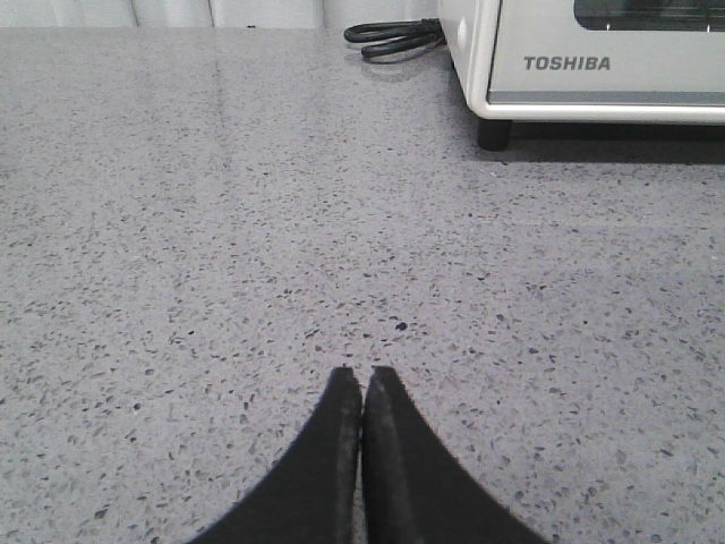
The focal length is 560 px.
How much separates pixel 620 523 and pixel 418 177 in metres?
0.186

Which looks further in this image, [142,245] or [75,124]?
[75,124]

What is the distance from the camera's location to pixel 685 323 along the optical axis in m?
0.196

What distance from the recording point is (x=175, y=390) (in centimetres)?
17.5

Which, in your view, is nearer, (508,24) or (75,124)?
(508,24)

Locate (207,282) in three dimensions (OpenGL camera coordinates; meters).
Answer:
(-0.061, -0.013, -0.219)

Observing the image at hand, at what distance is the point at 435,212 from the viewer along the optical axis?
0.259 meters

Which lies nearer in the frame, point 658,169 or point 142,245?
point 142,245

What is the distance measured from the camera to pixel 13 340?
19.4 cm

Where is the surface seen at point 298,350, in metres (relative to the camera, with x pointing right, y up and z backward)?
(-0.022, -0.034, -0.188)

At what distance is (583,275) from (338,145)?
0.522 ft

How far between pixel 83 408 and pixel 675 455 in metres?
0.170

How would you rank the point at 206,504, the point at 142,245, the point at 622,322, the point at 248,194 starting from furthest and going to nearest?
the point at 248,194 > the point at 142,245 > the point at 622,322 > the point at 206,504

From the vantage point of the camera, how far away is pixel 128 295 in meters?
0.213

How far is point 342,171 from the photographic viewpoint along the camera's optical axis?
0.294 metres

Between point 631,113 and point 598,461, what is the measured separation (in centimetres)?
16.6

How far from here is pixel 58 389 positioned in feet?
0.578

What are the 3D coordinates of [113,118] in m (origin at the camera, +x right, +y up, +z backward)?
(-0.159, 0.083, -0.358)

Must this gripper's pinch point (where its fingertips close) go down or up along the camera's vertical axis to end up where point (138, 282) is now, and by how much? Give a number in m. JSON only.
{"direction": "up", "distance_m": 0.020}

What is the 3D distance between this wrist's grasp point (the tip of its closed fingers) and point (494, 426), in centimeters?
6.2

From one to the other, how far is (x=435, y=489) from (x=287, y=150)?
0.871 feet

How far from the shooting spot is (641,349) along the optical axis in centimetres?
18.6

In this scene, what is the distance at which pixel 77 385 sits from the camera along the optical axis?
0.177 metres

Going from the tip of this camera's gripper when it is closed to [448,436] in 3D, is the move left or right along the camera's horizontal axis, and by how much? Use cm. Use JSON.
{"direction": "right", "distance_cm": 2.5}

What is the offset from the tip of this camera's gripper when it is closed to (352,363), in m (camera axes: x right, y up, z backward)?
(-0.003, -0.004, -0.067)

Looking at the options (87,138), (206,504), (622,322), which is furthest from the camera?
(87,138)

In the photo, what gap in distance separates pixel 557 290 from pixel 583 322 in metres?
0.018
